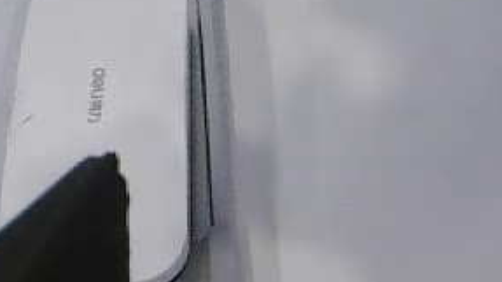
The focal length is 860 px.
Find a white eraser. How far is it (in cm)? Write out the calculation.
Position in the image: (104, 48)
Endpoints: (7, 130), (186, 130)
Span in the image = 186 - 7 = 179 px
Physical span ≈ 6.1 cm
Depth = focal length · physical span / span in the image = 860 · 6.1 / 179 = 29.3 cm
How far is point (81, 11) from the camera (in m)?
0.33
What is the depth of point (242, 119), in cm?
35.0
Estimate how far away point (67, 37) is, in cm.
32.4
